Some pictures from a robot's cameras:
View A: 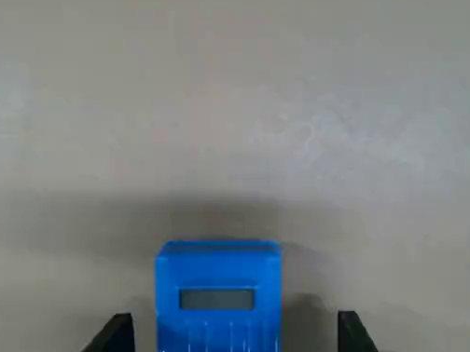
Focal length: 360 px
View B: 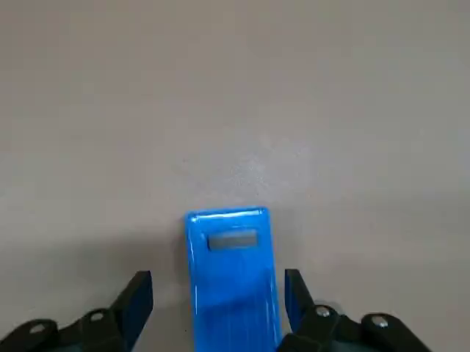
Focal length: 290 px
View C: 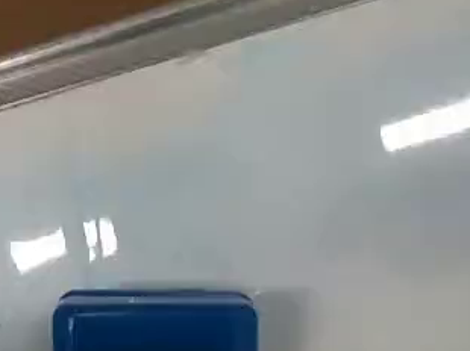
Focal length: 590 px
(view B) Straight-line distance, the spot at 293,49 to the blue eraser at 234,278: 18.0 cm.
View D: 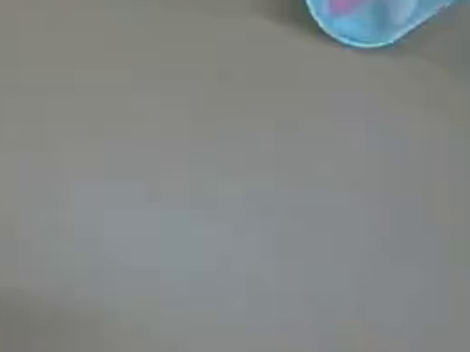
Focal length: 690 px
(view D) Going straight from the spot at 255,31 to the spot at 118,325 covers 20.2 cm.
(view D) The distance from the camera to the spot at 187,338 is 41.8 cm.
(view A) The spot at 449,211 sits 16.9 cm from the camera.
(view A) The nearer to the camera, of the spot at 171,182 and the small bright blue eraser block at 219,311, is the small bright blue eraser block at 219,311.
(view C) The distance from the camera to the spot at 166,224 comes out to 17.6 cm.
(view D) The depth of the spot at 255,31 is 45.3 cm.
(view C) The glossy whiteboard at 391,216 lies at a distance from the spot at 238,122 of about 5.3 cm.
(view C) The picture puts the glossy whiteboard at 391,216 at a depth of 17.2 cm.
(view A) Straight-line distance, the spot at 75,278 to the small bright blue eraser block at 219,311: 8.7 cm.
